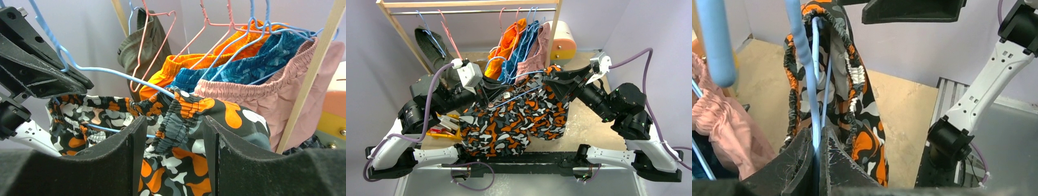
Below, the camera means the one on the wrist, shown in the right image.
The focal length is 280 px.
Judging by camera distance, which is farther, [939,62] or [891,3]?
[939,62]

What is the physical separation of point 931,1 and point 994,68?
0.375 m

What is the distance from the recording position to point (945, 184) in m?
0.661

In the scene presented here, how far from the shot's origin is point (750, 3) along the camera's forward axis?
3.122 feet

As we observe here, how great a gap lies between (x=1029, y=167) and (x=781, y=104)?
67.1 cm

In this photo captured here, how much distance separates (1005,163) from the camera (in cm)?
72.5

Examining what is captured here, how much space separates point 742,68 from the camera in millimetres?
899

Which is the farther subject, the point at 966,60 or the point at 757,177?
the point at 966,60

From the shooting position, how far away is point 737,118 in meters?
0.292

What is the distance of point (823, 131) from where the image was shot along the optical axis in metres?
0.130

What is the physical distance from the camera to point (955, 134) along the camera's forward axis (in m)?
0.593

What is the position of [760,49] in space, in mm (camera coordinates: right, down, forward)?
(-393, -181, 980)

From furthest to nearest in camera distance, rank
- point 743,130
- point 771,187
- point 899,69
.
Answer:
point 899,69
point 743,130
point 771,187

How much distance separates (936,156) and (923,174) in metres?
0.055

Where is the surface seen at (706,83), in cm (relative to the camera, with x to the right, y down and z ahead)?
(-19.4, -1.8, 31.5)

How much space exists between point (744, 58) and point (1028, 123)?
914 mm

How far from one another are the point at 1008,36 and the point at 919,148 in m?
0.345

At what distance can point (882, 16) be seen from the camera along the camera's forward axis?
0.718ft

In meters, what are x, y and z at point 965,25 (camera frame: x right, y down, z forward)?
(0.274, -0.201, 0.781)

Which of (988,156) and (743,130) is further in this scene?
(988,156)

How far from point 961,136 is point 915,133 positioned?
0.196m

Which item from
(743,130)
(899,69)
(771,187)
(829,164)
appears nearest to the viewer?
(771,187)

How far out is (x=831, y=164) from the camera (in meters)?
0.091
